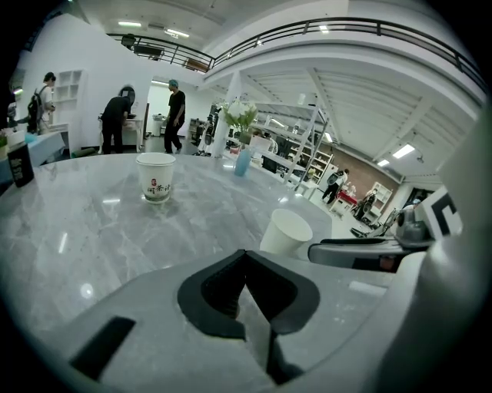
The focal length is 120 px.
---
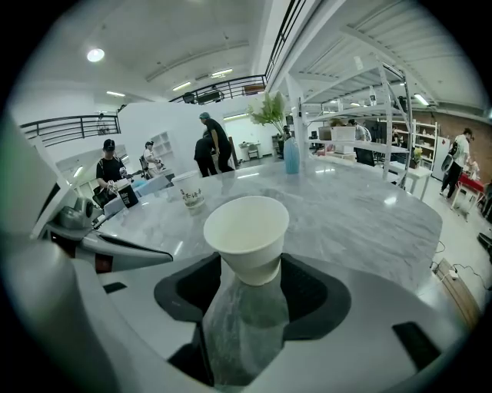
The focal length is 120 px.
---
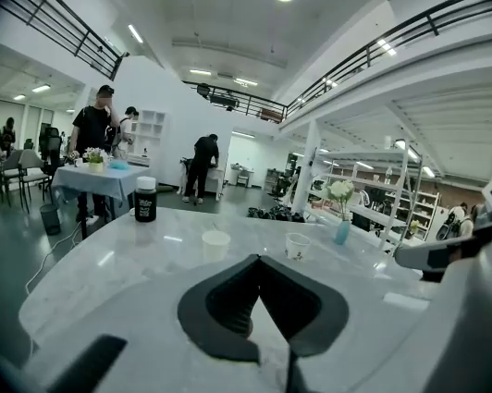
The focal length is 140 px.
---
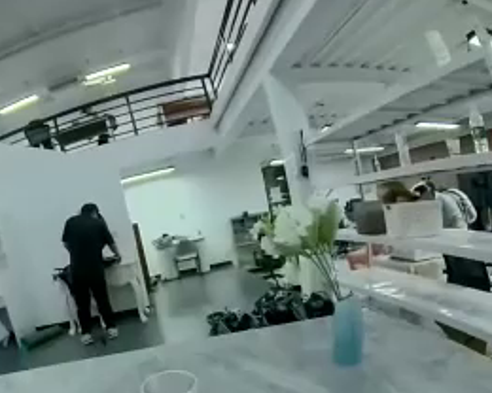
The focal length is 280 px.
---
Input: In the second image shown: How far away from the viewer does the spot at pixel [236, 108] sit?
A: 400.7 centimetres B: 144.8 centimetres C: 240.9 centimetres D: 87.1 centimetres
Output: A: 400.7 centimetres
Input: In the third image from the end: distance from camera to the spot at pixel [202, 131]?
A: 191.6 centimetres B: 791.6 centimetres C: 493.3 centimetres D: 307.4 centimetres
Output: D: 307.4 centimetres
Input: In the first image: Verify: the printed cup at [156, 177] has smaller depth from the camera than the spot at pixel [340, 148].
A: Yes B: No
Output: A: Yes
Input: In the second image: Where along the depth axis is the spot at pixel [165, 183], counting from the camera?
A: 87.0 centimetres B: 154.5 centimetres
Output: B: 154.5 centimetres
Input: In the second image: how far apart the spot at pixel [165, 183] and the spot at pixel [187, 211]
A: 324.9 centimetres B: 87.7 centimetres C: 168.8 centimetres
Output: C: 168.8 centimetres
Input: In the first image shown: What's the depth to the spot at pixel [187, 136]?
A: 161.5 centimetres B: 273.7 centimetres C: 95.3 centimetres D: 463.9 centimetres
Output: D: 463.9 centimetres
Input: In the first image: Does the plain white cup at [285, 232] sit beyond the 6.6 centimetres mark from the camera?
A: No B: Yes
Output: B: Yes
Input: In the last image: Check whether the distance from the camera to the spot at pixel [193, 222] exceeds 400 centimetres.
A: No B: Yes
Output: B: Yes
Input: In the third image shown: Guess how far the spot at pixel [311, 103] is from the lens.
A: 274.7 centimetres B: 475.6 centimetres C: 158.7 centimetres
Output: A: 274.7 centimetres
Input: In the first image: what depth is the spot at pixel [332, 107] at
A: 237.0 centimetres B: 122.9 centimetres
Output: A: 237.0 centimetres
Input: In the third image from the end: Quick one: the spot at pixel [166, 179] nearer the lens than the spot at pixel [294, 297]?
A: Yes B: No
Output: B: No
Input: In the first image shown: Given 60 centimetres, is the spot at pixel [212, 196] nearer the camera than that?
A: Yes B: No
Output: A: Yes
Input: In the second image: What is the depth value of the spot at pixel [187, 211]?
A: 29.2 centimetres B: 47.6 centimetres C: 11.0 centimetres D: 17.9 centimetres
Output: A: 29.2 centimetres
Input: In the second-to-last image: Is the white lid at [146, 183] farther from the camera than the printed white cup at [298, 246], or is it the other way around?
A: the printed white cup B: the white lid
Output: B: the white lid
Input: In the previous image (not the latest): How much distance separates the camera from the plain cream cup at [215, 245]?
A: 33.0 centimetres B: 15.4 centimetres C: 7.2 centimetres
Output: A: 33.0 centimetres
